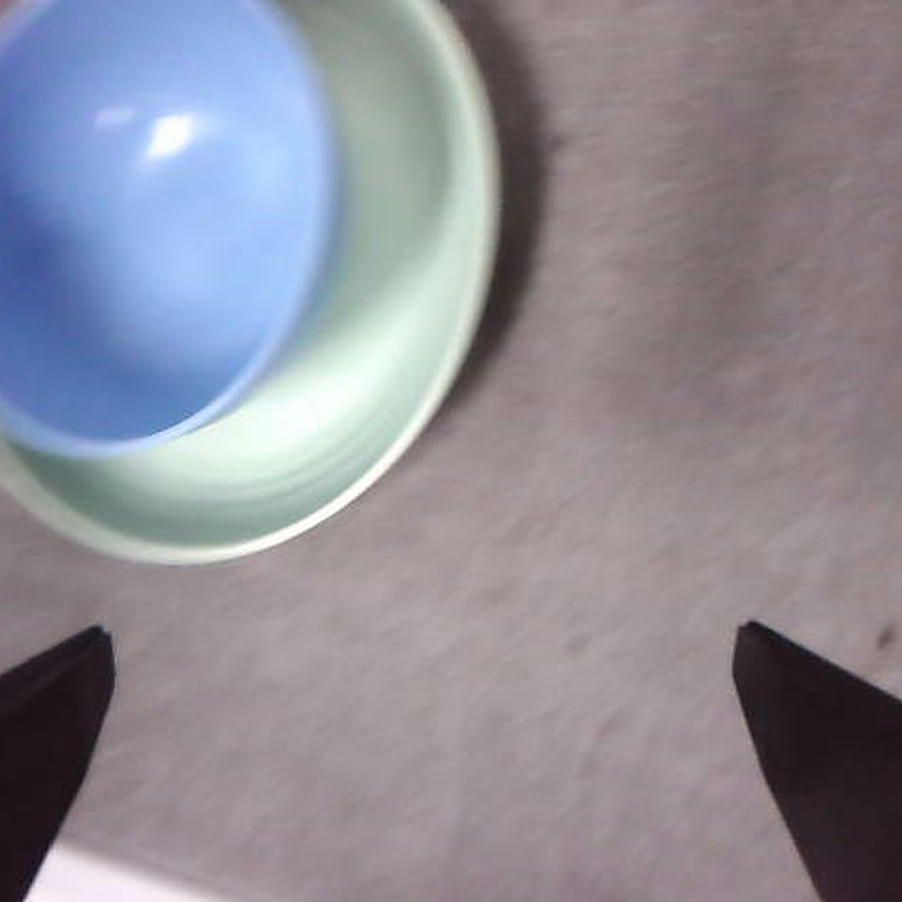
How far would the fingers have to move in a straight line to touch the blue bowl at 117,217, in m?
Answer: It measures 0.234 metres.
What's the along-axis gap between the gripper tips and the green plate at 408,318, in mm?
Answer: Estimated 156 millimetres.
